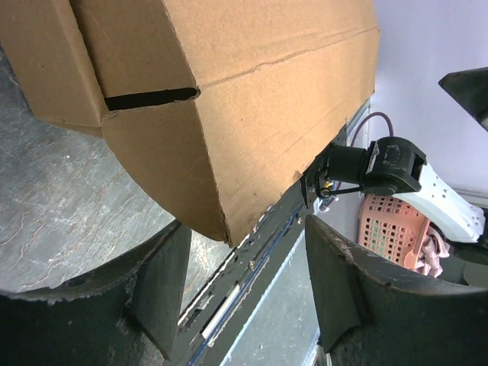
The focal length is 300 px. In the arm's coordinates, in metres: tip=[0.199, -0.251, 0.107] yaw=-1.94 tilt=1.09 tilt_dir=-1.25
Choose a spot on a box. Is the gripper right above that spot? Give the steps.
Box: at (216, 98)
Where the gripper would land: (123, 189)
Error right in the image ≈ -0.036 m (measured in the arm's xy plane; from this camera angle, the point appears right of the landing spot)
Error up in the image ≈ 0.059 m
Image right, in the arm's axes = (cos(yaw), sin(yaw)) = (cos(-1.94), sin(-1.94)) = (-0.361, -0.933)
Image up, in the arm's axes = (-sin(yaw), cos(yaw)) = (0.933, -0.361)
Move = error right × image right + error up × image up = -0.036 × (-0.361, -0.933) + 0.059 × (0.933, -0.361) = (0.068, 0.012) m
Goal = tip + move = (0.199, -0.251) + (0.068, 0.012) = (0.267, -0.239) m
Distance to move = √(0.068² + 0.012²) = 0.069 m
Lined up (within 0.02 m)? 0.069 ≥ 0.02, so no
